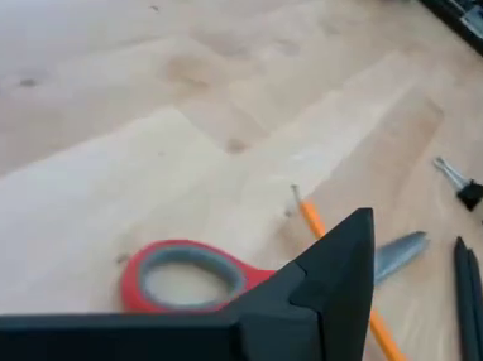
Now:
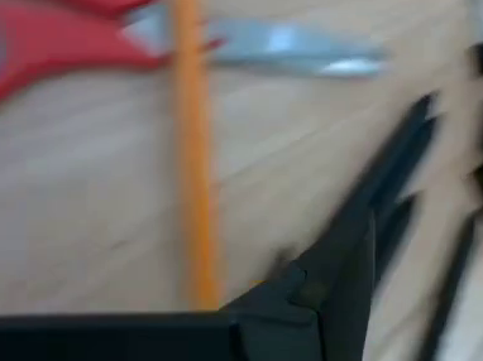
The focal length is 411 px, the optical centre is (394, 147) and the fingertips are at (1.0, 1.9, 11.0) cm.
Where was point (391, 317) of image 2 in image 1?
out of view
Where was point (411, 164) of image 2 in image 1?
[478, 287]
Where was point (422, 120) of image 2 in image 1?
[466, 256]
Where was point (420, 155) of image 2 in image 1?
[478, 278]
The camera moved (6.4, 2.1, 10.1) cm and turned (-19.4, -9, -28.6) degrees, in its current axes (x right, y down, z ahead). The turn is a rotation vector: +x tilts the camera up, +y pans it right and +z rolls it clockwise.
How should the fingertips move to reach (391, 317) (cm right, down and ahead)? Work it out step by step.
Same point in image 1: out of view, so can't triangulate
Estimated depth ≈ 18.4 cm
Right of the camera = (x − centre x) × depth ÷ focal length = (391 − 394) × 18.4 ÷ 411 = -0.1 cm
Down from the camera = (y − centre y) × depth ÷ focal length = (317 − 147) × 18.4 ÷ 411 = 7.6 cm
Offset = (right, down, depth) − fingertips = (-0.1, 7.6, 18.4) − (1.0, 1.9, 11.0) = (-1.1, 5.7, 7.4) cm
Between the fingers? no
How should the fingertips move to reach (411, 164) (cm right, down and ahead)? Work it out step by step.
Same point in image 1: (478, 287)
Lens distortion: small
Corrected for the turn = (478, 287) rotated by (19.4, 9, 28.6) degrees = (495, 187)
Disparity in x = 495 − 411 = 84 px
Pixels from centre = 495 − 394 = 101 px
Depth = (focal length × move right − pixels from centre × move ahead) ÷ disparity = (411 × 6.4 − 101 × 10.1) ÷ 84 = (2630.4 − 1020.1) ÷ 84 = 1610.3 ÷ 84 = 19.2 cm
Right of the camera = (x − centre x) × depth ÷ focal length = (411 − 394) × 19.2 ÷ 411 = 0.8 cm
Down from the camera = (y − centre y) × depth ÷ focal length = (164 − 147) × 19.2 ÷ 411 = 0.8 cm
Offset = (right, down, depth) − fingertips = (0.8, 0.8, 19.2) − (1.0, 1.9, 11.0) = (-0.2, -1.1, 8.2) cm
Between the fingers? no
